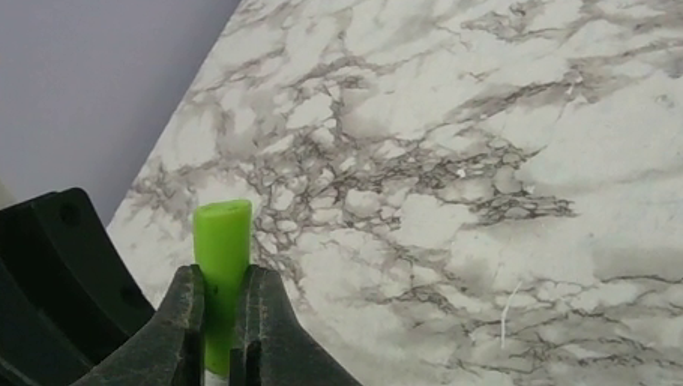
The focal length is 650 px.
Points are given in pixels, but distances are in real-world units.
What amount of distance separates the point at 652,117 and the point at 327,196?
23.9 cm

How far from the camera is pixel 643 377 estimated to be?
32.3 cm

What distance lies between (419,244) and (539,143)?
0.329 ft

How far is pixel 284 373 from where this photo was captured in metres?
0.084

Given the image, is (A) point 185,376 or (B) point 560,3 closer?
(A) point 185,376

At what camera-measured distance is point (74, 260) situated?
18.3cm

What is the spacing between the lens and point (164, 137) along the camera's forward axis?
784 mm

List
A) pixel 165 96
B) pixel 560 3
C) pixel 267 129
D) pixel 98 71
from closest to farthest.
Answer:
pixel 560 3, pixel 267 129, pixel 98 71, pixel 165 96

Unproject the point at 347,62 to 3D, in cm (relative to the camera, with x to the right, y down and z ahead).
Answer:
(0.4, -12.3, 62.1)

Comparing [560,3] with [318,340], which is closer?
[318,340]

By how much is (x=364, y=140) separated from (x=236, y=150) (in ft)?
0.560

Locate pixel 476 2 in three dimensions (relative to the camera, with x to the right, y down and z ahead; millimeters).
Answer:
(109, -156, 553)

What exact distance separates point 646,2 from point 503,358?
251 millimetres

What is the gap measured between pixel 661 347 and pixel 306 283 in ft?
0.803

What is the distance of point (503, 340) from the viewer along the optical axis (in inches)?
14.76

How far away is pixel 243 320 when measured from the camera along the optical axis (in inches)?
4.23

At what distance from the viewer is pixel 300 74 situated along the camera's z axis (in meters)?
0.665

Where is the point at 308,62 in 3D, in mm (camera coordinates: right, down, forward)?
(-35, -133, 666)

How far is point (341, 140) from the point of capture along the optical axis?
0.564 m

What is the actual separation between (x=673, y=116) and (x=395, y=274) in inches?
7.39

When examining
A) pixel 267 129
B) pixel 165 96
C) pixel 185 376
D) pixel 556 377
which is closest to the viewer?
pixel 185 376

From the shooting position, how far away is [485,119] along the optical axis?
47.6 centimetres

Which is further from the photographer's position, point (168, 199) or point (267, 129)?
point (168, 199)
